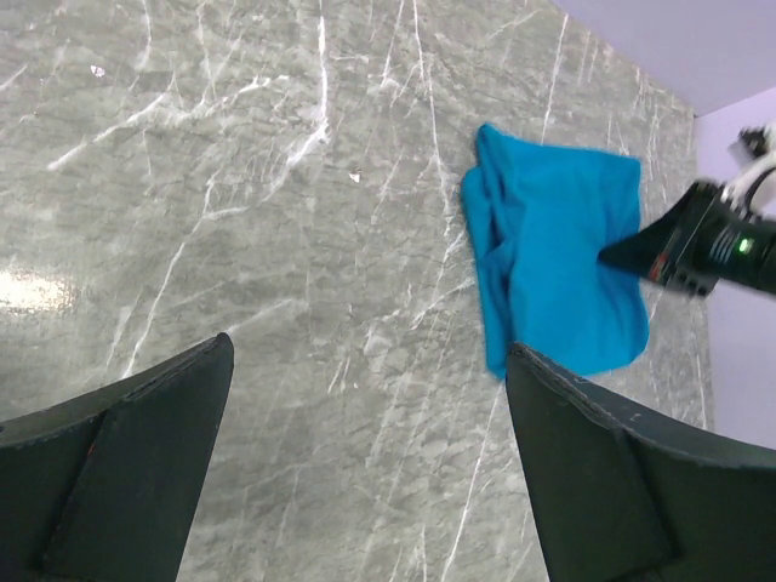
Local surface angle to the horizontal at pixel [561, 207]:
1 degree
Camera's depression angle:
55 degrees
